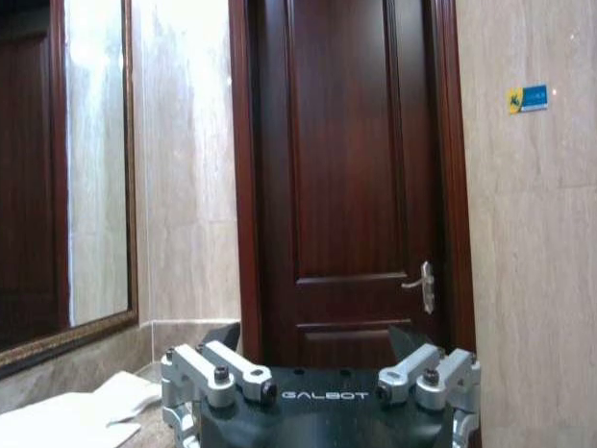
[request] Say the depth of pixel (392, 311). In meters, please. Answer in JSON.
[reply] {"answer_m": 1.22}
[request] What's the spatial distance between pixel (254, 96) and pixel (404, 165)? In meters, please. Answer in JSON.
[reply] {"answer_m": 0.63}
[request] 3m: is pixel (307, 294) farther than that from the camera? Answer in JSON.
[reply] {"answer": false}
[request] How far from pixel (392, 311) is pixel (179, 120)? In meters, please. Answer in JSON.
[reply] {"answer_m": 1.03}
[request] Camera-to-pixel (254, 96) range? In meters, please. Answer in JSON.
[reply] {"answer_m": 1.25}
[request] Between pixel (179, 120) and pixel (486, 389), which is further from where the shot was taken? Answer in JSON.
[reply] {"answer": "pixel (179, 120)"}
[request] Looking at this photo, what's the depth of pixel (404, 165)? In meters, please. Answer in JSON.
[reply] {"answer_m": 1.23}
